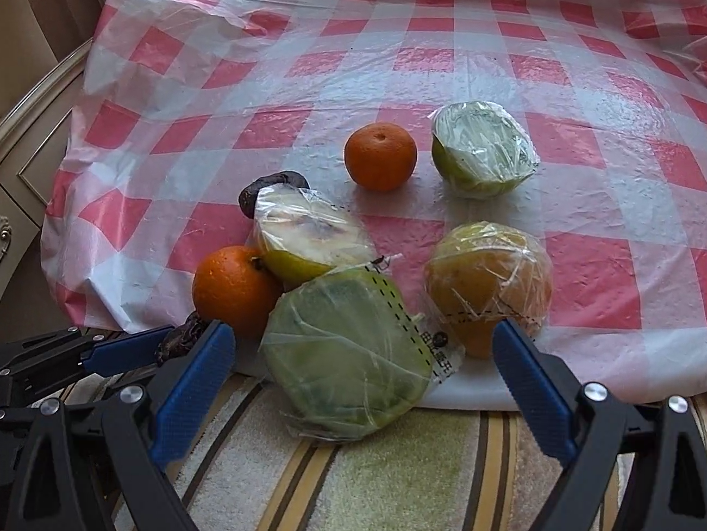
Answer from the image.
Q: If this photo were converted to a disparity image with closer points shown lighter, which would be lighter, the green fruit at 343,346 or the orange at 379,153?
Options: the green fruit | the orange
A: the green fruit
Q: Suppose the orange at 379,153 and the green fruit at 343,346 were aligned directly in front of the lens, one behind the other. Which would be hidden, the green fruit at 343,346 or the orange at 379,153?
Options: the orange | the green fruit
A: the orange
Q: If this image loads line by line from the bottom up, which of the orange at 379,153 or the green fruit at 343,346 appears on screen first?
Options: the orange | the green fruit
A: the green fruit
